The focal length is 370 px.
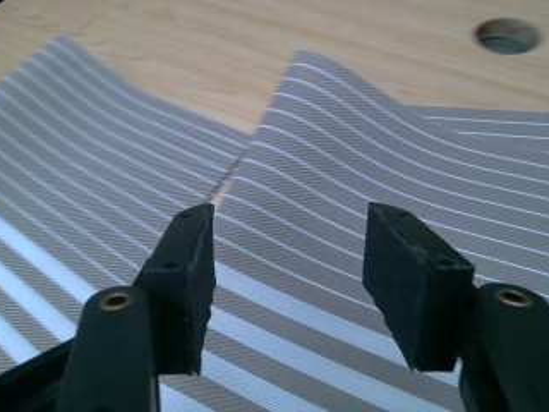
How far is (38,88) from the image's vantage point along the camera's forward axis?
30.2 centimetres

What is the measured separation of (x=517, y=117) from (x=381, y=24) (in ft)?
0.482

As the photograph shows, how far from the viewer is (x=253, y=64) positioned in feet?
1.093

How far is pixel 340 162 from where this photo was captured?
26.4cm

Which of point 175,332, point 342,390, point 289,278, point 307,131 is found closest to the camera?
point 175,332

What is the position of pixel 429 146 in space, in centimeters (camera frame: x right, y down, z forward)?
(10.8, -4.1, 26.3)

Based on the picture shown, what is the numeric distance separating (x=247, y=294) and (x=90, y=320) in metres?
0.162

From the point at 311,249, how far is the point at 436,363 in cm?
15.3

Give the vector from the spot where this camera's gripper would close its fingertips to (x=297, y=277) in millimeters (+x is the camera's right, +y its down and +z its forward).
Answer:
(10, 36, 109)

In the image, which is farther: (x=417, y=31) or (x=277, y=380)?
(x=417, y=31)

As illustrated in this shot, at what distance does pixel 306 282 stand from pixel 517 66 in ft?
0.792

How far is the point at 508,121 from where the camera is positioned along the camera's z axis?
0.268 m

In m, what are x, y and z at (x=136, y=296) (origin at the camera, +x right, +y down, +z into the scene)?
(-0.025, 0.017, 0.068)

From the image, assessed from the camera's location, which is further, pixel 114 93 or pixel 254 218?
pixel 114 93

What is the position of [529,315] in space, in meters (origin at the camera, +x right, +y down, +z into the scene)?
(0.043, 0.019, 0.065)

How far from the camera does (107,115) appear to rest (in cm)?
30.8

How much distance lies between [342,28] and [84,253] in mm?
291

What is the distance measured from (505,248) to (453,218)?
0.031 meters

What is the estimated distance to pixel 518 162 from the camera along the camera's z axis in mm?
248

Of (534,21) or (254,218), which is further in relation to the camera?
(534,21)

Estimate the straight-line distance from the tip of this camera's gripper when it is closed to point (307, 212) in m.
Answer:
0.133

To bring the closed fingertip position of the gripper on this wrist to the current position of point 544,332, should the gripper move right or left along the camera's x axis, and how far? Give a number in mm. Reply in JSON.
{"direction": "right", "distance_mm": 39}

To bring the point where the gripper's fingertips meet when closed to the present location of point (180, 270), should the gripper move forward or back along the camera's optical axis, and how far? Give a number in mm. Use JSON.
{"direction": "back", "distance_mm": 42}

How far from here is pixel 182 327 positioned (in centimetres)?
7.3

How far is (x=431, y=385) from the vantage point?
0.605 ft

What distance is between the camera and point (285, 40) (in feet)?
1.135

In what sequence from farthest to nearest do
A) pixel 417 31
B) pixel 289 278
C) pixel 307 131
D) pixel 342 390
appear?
pixel 417 31, pixel 307 131, pixel 289 278, pixel 342 390
